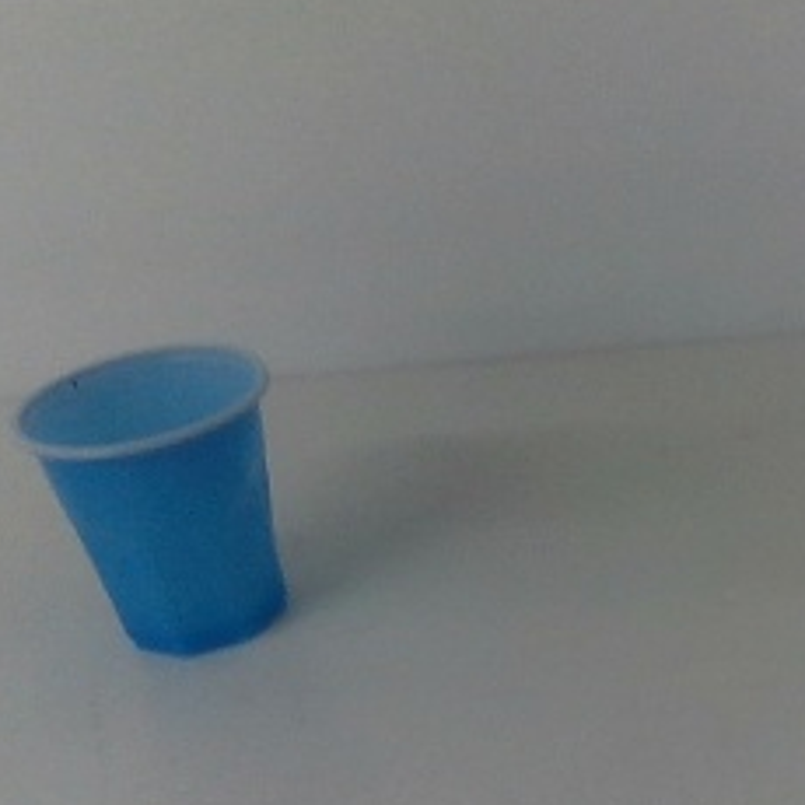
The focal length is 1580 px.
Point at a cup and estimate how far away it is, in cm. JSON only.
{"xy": [166, 505], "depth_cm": 44.2}
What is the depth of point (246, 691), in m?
0.46
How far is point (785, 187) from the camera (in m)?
0.61
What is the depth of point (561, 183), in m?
0.61
